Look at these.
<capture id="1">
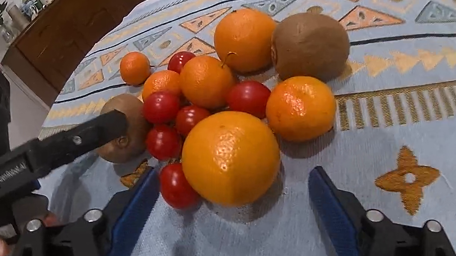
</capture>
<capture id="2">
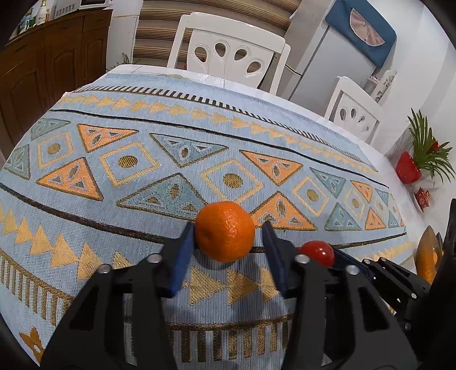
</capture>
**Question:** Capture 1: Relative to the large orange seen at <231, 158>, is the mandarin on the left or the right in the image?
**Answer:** right

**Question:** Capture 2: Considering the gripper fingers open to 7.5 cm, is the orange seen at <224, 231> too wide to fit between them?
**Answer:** no

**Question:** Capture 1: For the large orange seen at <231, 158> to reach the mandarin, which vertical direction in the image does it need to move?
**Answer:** up

